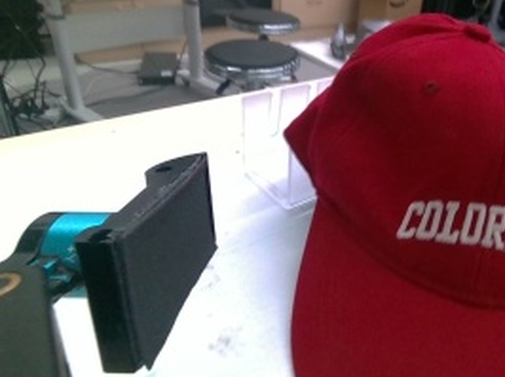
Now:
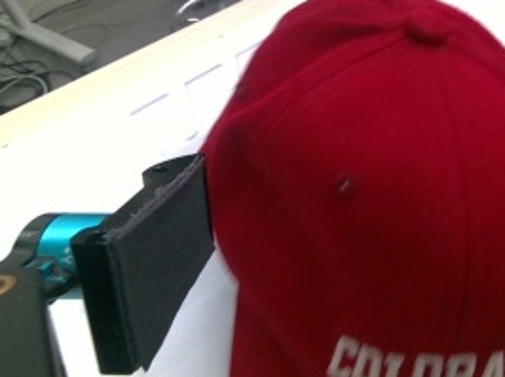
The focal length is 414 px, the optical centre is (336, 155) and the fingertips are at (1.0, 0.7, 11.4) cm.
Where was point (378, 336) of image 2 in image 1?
[440, 194]
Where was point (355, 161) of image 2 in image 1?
[438, 76]
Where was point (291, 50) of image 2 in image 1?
[387, 36]
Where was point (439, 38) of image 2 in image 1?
[486, 38]
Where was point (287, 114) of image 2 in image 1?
[392, 56]
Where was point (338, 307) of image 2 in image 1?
[413, 180]
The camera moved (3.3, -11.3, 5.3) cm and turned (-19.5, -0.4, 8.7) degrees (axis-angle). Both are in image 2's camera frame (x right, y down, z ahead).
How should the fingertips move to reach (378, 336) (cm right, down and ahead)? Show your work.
In image 1: (440, 194)
Lens distortion: small
Corrected for the turn = (440, 194) rotated by (19.5, 0.4, -8.7) degrees = (440, 34)
Disparity in y = 34 - 336 = -302 px
Pixels from centre = 34 - 155 = -121 px
Depth = (focal length · move down - pixels from centre · move ahead) / disparity = (414 · (-11.3) - (-121) · 5.3) / (-302) = (-4678.2 - (-641.3)) / (-302) = -4036.9 / (-302) = 13.4 cm
Right of the camera = (x - centre x) · depth / focal length = (378 - 336) · 13.4 / 414 = 1.4 cm
Down from the camera = (y - centre y) · depth / focal length = (336 - 155) · 13.4 / 414 = 5.9 cm
Offset = (right, down, depth) - fingertips = (1.4, 5.9, 13.4) - (1.0, 0.7, 11.4) = (0.4, 5.2, 2.0) cm
Would the fingertips close on that exact spot? no
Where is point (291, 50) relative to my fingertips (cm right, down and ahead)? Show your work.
In image 1: (387, 36)
Lens distortion: small
Corrected for the turn = (387, 36) rotated by (19.5, 0.4, -8.7) degrees = (365, -149)
Disparity in y = -149 - 50 = -199 px
Pixels from centre = -149 - 155 = -304 px
Depth = (focal length · move down - pixels from centre · move ahead) / disparity = (414 · (-11.3) - (-304) · 5.3) / (-199) = (-4678.2 - (-1611.2)) / (-199) = -3067 / (-199) = 15.4 cm
Right of the camera = (x - centre x) · depth / focal length = (291 - 336) · 15.4 / 414 = -1.7 cm
Down from the camera = (y - centre y) · depth / focal length = (50 - 155) · 15.4 / 414 = -3.9 cm
Offset = (right, down, depth) - fingertips = (-1.7, -3.9, 15.4) - (1.0, 0.7, 11.4) = (-2.7, -4.6, 4.0) cm
Would the fingertips close on that exact spot? no
